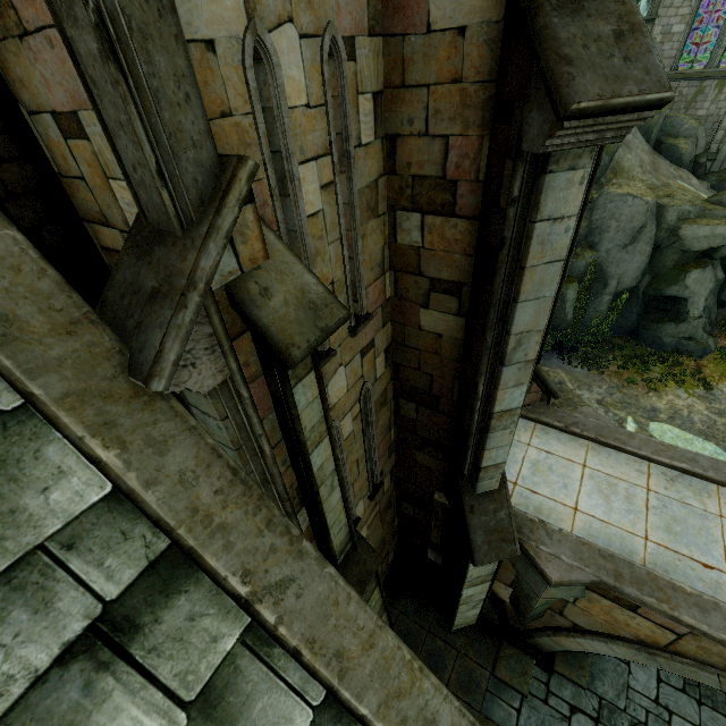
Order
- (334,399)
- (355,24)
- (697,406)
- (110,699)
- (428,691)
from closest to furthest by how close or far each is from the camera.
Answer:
(110,699) < (428,691) < (355,24) < (334,399) < (697,406)

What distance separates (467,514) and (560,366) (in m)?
16.9

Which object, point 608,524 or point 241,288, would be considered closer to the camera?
point 241,288

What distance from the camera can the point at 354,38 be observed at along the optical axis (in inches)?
139

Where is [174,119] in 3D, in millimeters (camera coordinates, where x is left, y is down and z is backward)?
(1111, -1431, -2135)

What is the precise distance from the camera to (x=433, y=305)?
548 cm

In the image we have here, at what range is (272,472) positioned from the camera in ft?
12.5

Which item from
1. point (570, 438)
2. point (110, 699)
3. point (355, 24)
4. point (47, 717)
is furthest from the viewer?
point (570, 438)

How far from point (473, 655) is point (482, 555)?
5.37 meters

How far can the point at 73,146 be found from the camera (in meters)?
3.07

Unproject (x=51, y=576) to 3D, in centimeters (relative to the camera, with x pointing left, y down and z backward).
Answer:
(173, 119, -202)

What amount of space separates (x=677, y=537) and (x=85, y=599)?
994cm

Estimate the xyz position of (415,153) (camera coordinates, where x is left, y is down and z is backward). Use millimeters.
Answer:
(-635, -2518, -4367)

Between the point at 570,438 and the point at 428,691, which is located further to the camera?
the point at 570,438

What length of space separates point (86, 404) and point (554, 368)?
22.4 m

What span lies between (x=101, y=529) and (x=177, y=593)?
633 millimetres

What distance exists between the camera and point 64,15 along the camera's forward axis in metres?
1.93

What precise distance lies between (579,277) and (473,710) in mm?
19315

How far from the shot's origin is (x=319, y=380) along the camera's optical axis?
3762 millimetres

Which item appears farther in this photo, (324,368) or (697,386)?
(697,386)

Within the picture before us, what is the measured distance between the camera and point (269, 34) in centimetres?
277

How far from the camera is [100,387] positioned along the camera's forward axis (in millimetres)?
2297

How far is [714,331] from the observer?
20.2 metres
